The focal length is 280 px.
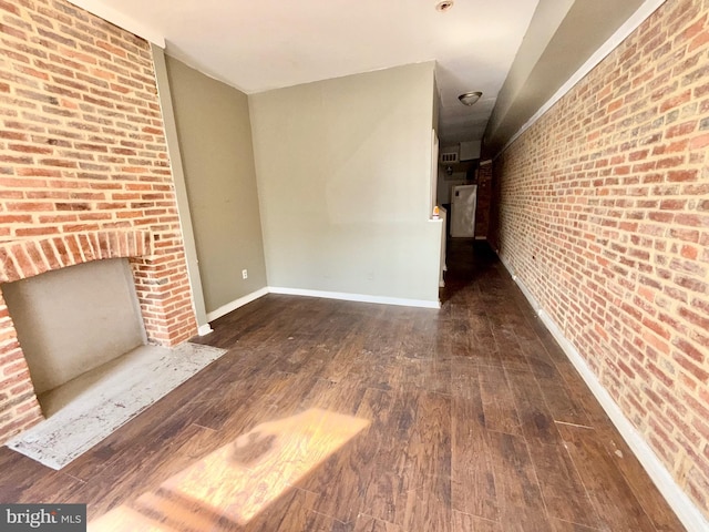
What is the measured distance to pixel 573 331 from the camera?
2322 mm

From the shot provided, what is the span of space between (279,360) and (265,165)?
8.58ft

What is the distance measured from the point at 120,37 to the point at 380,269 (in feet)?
10.3

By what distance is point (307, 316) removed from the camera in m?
3.31

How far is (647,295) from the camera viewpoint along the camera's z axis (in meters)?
1.48

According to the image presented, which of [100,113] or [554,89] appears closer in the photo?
[100,113]

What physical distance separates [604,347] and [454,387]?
100 centimetres

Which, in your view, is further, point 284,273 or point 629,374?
point 284,273

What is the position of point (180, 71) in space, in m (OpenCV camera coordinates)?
(-1.71, -1.90, 2.77)

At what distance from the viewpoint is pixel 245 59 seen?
9.16 feet

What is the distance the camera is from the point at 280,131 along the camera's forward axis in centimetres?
362

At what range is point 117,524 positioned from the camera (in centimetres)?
120

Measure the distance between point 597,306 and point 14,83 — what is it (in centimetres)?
395

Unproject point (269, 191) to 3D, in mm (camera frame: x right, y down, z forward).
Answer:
(-1160, -1023, 3877)

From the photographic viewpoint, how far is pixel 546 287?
9.88 feet

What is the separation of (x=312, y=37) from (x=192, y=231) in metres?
2.10

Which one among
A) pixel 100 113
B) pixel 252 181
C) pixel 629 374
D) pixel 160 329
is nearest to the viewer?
pixel 629 374

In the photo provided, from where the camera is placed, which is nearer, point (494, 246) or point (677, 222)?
point (677, 222)

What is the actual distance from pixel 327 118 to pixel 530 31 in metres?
2.07

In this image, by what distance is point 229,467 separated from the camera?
1.46 m

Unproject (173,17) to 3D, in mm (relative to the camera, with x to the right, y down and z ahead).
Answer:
(-1381, -1896, 2160)

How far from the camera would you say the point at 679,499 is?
1.19 meters

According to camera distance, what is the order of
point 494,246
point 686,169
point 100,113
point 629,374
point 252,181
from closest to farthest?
point 686,169, point 629,374, point 100,113, point 252,181, point 494,246
